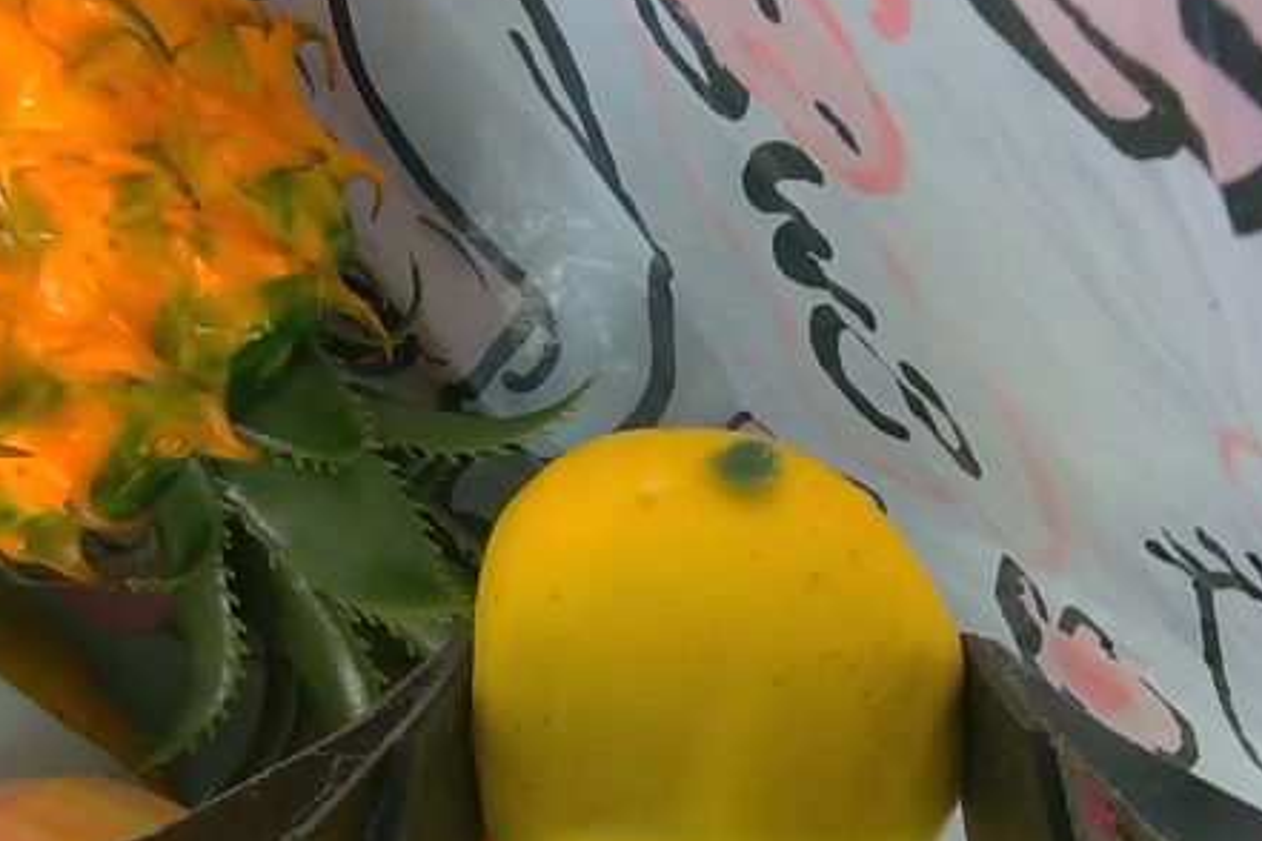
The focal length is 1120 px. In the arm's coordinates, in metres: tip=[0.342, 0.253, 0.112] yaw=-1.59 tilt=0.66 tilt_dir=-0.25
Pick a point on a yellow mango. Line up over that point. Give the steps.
Yellow mango: pixel (713, 696)
Going straight down, the gripper lands at: (730, 661)
Offset right in the image ~ -0.006 m
Offset up in the image ~ 0.006 m, after correcting for the viewing angle (in raw pixels, the point is below the landing spot)
Image right, in the arm's axes = (cos(yaw), sin(yaw)) = (cos(-1.59), sin(-1.59)) = (-0.019, -1.000)
Image up, in the arm's axes = (-sin(yaw), cos(yaw)) = (1.000, -0.019)
Move = offset right * image right + offset up * image up = -0.006 * (-0.019, -1.000) + 0.006 * (1.000, -0.019) = (0.006, 0.006) m
Target = tip + move = (0.342, 0.253) + (0.006, 0.006) = (0.348, 0.259) m
Distance to move = sqrt(0.006**2 + 0.006**2) = 0.008 m
Lined up already (within 0.02 m)? 0.008 < 0.02, so yes
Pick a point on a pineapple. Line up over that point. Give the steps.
Pineapple: pixel (98, 273)
Going straight down, the gripper lands at: (730, 661)
Offset right in the image ~ -0.075 m
Offset up in the image ~ 0.051 m
Image right, in the arm's axes = (cos(yaw), sin(yaw)) = (cos(-1.59), sin(-1.59)) = (-0.019, -1.000)
Image up, in the arm's axes = (-sin(yaw), cos(yaw)) = (1.000, -0.019)
Move = offset right * image right + offset up * image up = -0.075 * (-0.019, -1.000) + 0.051 * (1.000, -0.019) = (0.052, 0.074) m
Target = tip + move = (0.342, 0.253) + (0.052, 0.074) = (0.394, 0.327) m
Distance to move = sqrt(0.052**2 + 0.074**2) = 0.090 m
Lined up already (within 0.02 m)? 0.090 >= 0.02, so no
